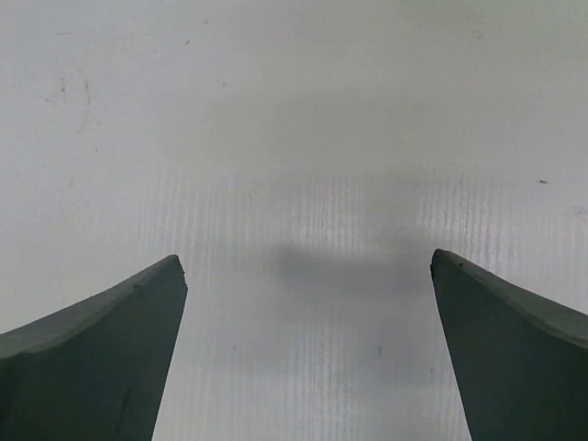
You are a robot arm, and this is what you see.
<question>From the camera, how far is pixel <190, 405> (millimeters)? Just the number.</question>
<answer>243</answer>
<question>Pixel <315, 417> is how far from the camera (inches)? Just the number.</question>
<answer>9.0</answer>
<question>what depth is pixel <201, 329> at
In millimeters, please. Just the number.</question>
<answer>244</answer>
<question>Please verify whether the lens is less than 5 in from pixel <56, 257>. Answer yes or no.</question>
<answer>no</answer>
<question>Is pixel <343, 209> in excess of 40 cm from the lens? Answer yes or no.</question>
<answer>no</answer>
